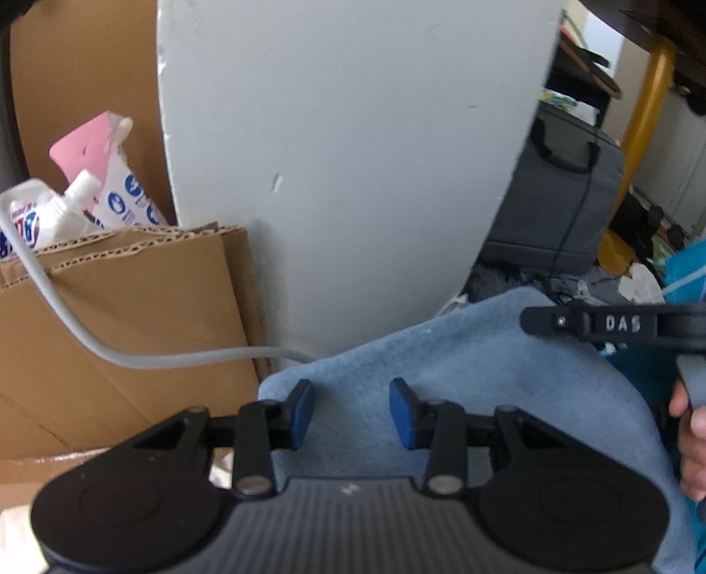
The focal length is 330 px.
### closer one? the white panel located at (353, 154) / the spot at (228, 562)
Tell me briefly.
The nearer one is the spot at (228, 562).

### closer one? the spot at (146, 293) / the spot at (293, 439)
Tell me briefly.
The nearer one is the spot at (293, 439).

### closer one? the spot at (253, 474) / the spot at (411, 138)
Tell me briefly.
The nearer one is the spot at (253, 474).

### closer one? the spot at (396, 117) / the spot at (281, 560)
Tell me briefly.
The nearer one is the spot at (281, 560).

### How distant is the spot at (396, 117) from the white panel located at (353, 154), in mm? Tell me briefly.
It's about 31 mm.

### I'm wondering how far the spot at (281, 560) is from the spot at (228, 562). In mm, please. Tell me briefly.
9 mm

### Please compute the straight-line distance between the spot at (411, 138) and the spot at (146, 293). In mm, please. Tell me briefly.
The distance is about 161 mm.

